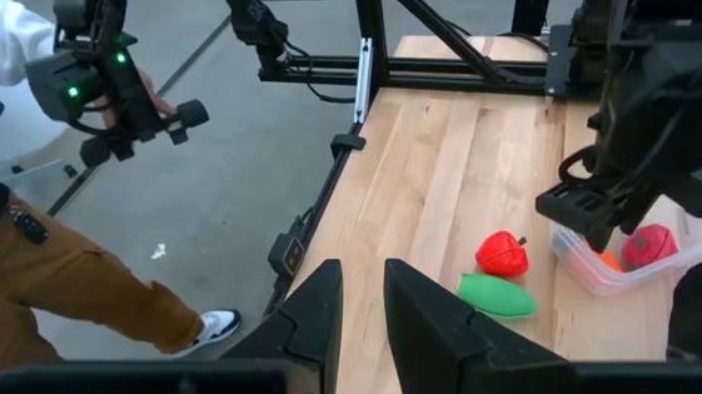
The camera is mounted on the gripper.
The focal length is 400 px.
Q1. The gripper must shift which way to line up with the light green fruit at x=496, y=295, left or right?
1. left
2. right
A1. 2

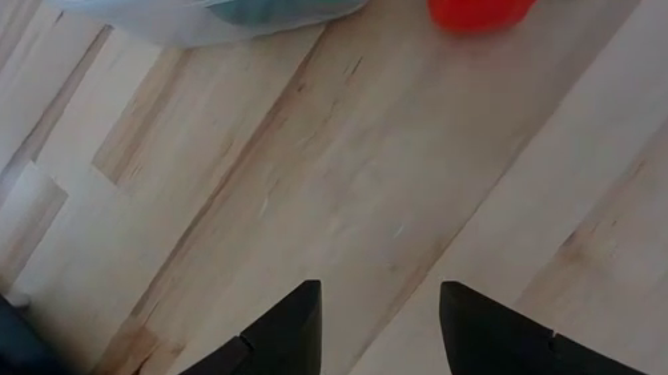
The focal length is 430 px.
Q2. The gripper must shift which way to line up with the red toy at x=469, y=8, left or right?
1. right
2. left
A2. 1

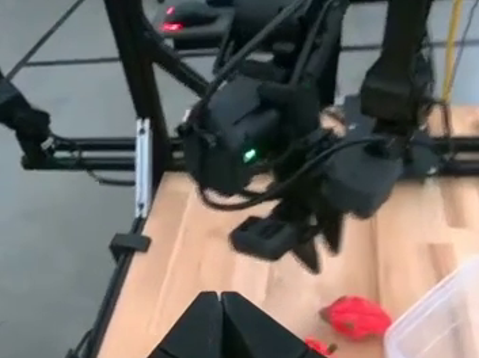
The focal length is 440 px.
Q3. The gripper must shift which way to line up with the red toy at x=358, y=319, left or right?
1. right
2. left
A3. 1

